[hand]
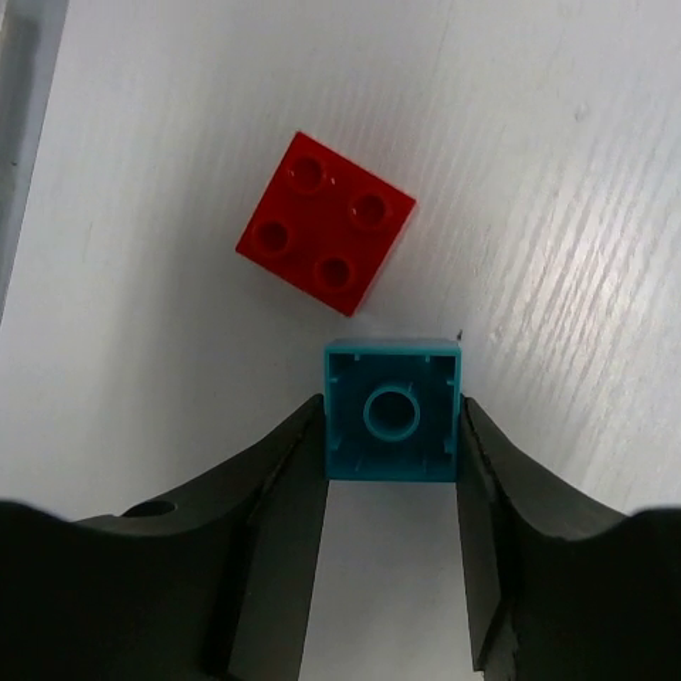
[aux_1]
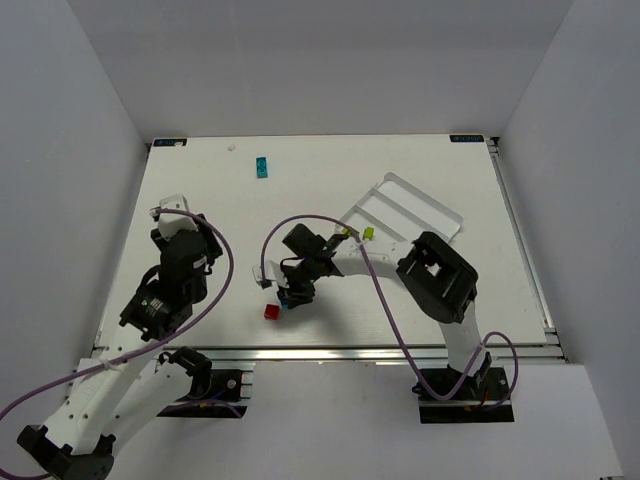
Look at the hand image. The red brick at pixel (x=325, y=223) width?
3.0 centimeters
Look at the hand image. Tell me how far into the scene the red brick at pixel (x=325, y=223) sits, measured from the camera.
12.5 centimeters
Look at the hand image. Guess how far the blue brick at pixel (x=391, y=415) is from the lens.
13.1 centimeters
